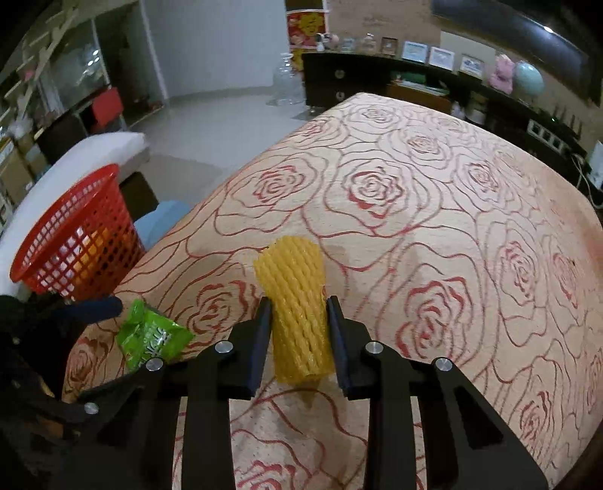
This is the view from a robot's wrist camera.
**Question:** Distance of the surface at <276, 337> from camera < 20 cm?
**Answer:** Yep

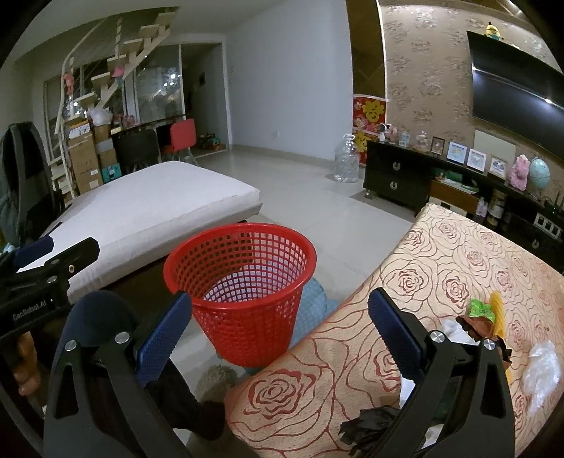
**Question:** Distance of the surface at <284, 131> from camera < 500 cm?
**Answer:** Yep

